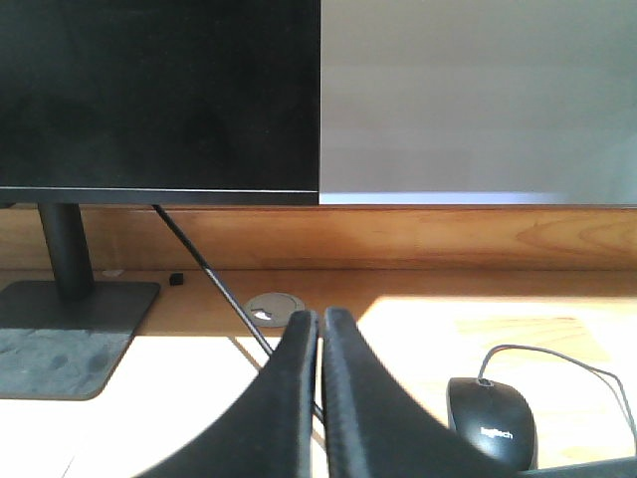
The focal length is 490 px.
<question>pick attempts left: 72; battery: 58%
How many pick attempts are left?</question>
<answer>There are 72 pick attempts left.</answer>
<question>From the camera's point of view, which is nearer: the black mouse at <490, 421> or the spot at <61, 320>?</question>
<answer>Between the black mouse at <490, 421> and the spot at <61, 320>, the one closer to the camera is the black mouse at <490, 421>.</answer>
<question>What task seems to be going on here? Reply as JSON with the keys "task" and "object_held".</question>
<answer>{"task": "unclear; the gripper is over a desk and may be about to reach for something", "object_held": null}</answer>
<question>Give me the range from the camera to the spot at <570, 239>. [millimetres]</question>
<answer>The spot at <570, 239> has a depth from the camera of 588 mm.</answer>
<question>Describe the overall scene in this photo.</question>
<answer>A wooden desk is lit by strong sunlight, with a dark monitor on a black stand at the left and a pale panel beside it. A black wired mouse sits on the right side of the desk, and a black cable runs down from behind the monitor. The dark fingers of a gripper reach in from the bottom of the view.</answer>
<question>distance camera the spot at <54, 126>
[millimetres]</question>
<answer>The spot at <54, 126> appears at a camera distance of 371 mm.</answer>
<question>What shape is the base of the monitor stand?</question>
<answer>A flat rectangle with rounded corners</answer>
